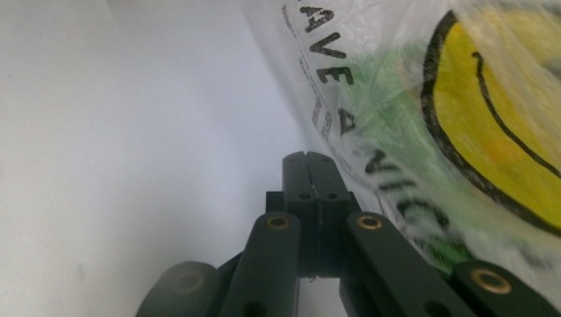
Prompt: Work out how much farther the point at (130, 281) lies from the camera than the point at (476, 300) does.
A) 33 millimeters
B) 127 millimeters
C) 65 millimeters
D) 17 millimeters
Response: C

Prompt: Work out how much farther the point at (54, 74) lies from the camera than the point at (143, 184) does.
A) 43 millimeters
B) 64 millimeters
C) 29 millimeters
Response: C

Prompt: how far the point at (173, 147) from the point at (130, 281)
A) 38 millimeters
B) 63 millimeters
C) 14 millimeters
D) 24 millimeters
Response: B

Prompt: Tell me the distance from the viewpoint to the point at (17, 221).
A) 188 millimeters
B) 278 millimeters
C) 410 millimeters
D) 128 millimeters
Response: D

Prompt: I want to know how far the point at (476, 300) is from the point at (126, 144).
A) 307 millimeters
B) 150 millimeters
C) 73 millimeters
D) 36 millimeters
Response: B

